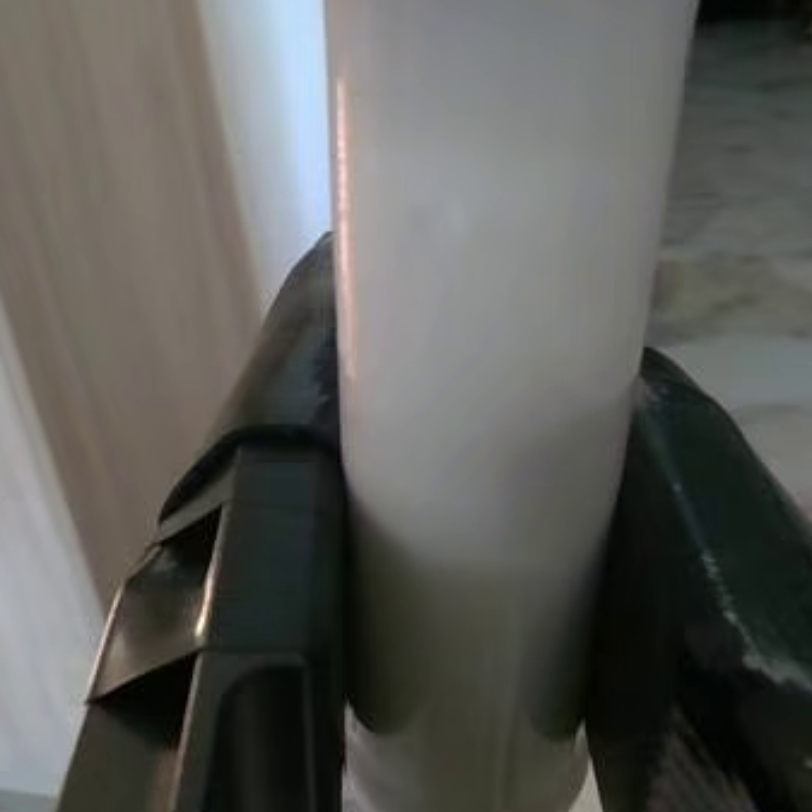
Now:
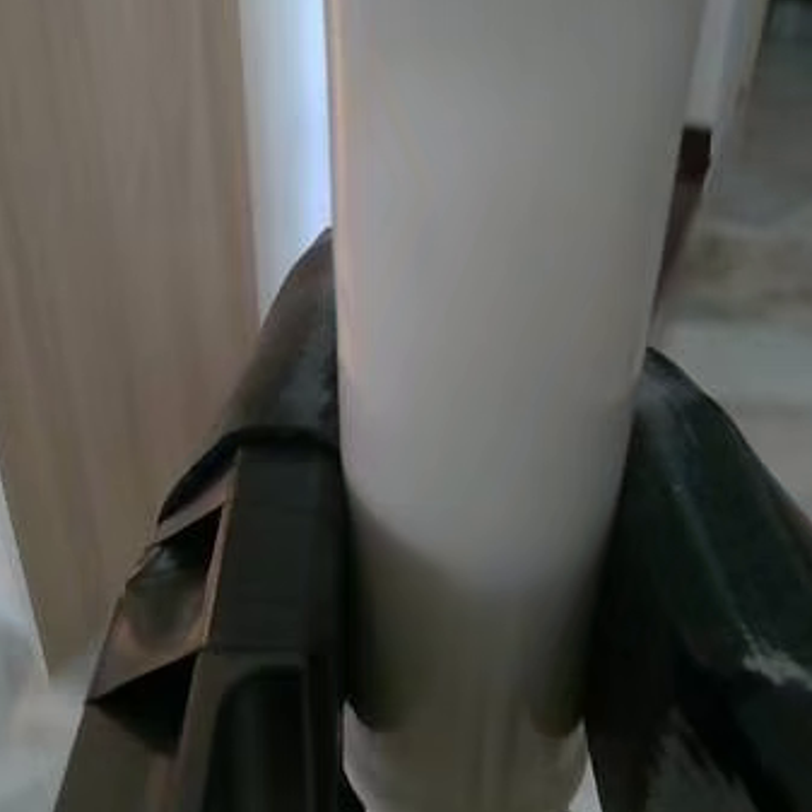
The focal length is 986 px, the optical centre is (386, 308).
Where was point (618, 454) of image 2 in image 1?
on the gripper
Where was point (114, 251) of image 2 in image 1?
[169, 400]
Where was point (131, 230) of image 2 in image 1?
[178, 375]
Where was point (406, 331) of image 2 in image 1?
moved
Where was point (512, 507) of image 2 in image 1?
moved
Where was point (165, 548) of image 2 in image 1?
on the gripper
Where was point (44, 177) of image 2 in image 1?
[105, 342]
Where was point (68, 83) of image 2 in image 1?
[110, 246]
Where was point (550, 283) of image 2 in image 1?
moved
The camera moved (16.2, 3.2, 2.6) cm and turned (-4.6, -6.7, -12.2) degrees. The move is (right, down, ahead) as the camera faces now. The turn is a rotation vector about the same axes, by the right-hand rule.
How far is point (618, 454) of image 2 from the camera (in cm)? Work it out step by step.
Match in image 1: it moves with the camera, so can't triangulate
Depth by eye: about 6.7 cm
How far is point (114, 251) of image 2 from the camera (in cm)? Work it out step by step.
Match in image 1: (169, 400)
Lens distortion: small
With the camera's turn undone = (169, 400) rotated by (4.6, 6.7, 12.2) degrees = (281, 285)
Shift in x = 281 - 114 = 167 px
Pixels from centre = 281 - 386 = -105 px
Depth = (focal length * move right - pixels from centre * move ahead) / shift = (986 * 16.2 - (-105) * 2.6) / 167 = (15973.2 - (-273)) / 167 = 16246.2 / 167 = 97.3 cm
